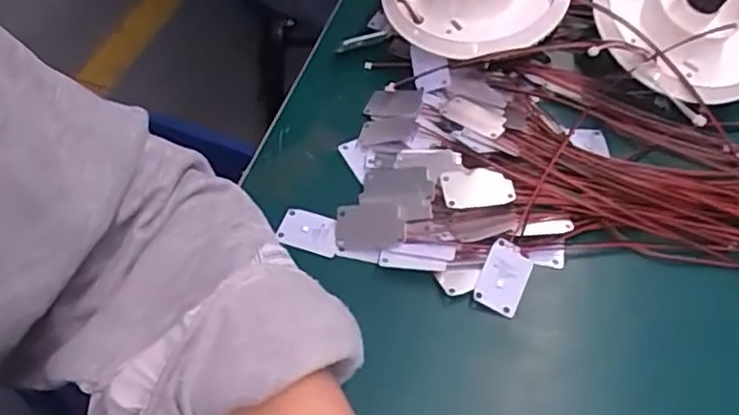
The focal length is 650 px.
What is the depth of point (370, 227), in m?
0.365
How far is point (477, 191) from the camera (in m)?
0.376
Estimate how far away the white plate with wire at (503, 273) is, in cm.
35.8
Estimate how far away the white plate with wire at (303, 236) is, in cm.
37.6
